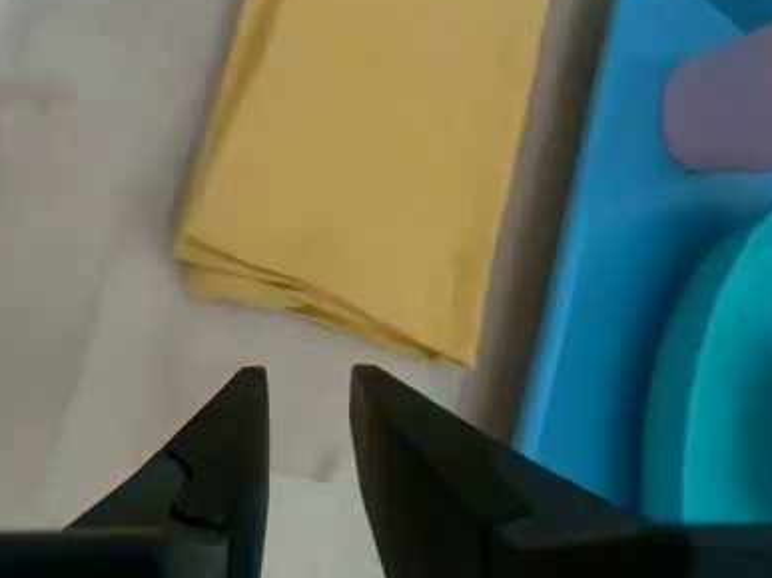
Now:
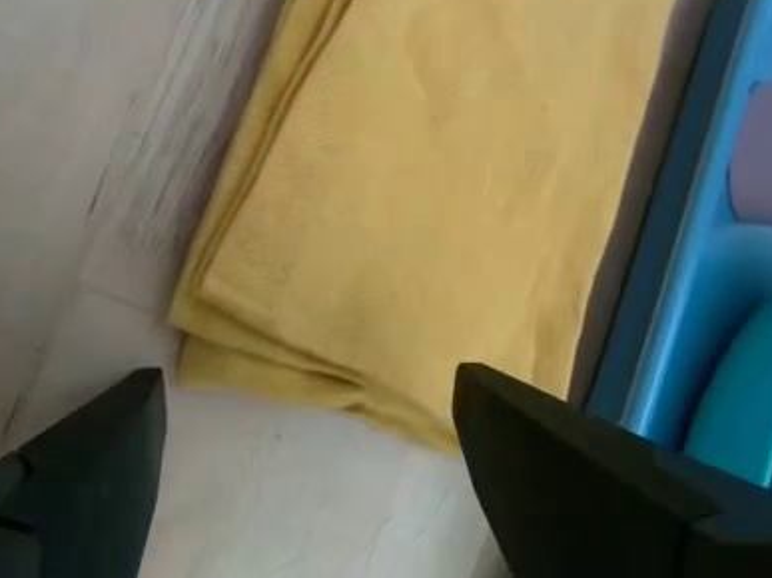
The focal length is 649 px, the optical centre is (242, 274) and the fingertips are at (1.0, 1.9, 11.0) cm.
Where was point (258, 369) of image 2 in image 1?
[228, 279]
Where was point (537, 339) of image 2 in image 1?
[455, 271]
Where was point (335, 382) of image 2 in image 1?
[283, 287]
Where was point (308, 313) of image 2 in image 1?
[256, 241]
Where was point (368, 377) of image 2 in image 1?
[306, 283]
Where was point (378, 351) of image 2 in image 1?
[311, 265]
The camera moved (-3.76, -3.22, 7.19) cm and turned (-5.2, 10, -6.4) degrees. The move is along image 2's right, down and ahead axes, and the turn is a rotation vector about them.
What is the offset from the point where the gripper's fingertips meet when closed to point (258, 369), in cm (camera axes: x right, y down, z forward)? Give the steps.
Same point in image 1: (228, 279)
Lens distortion: small
Corrected for the turn = (228, 279) rotated by (5.2, -10, 6.4) degrees = (116, 211)
Shift in y = 211 − 369 = -158 px
Pixels from centre = 211 − 274 = -63 px
Depth = (focal length × move down − pixels from centre × move ahead) / shift = (649 × (-3.22) − (-63) × 7.19) / (-158) = (-2089.78 − (-452.97)) / (-158) = -1636.81 / (-158) = 10.4 cm
Right of the camera = (x − centre x) × depth / focal length = (258 − 242) × 10.4 / 649 = 0.3 cm
Down from the camera = (y − centre y) × depth / focal length = (369 − 274) × 10.4 / 649 = 1.5 cm
From the fingertips = (right, down, depth) − fingertips = (0.3, 1.5, 10.4) − (1.0, 1.9, 11.0) = (-0.7, -0.4, -0.6) cm
Between the fingers? yes
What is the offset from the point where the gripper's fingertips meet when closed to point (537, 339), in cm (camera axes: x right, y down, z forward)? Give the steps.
Same point in image 1: (455, 271)
Lens distortion: small
Corrected for the turn = (455, 271) rotated by (5.2, -10, 6.4) degrees = (338, 230)
Shift in x = 338 − 537 = -199 px
Pixels from centre = 338 − 242 = 96 px
Depth = (focal length × move right − pixels from centre × move ahead) / shift = (649 × (-3.76) − 96 × 7.19) / (-199) = (-2440.24 − 690.24) / (-199) = -3130.48 / (-199) = 15.7 cm
Right of the camera = (x − centre x) × depth / focal length = (537 − 242) × 15.7 / 649 = 7.1 cm
Down from the camera = (y − centre y) × depth / focal length = (339 − 274) × 15.7 / 649 = 1.6 cm
From the fingertips = (right, down, depth) − fingertips = (7.1, 1.6, 15.7) − (1.0, 1.9, 11.0) = (6.1, -0.3, 4.7) cm
Between the fingers? no
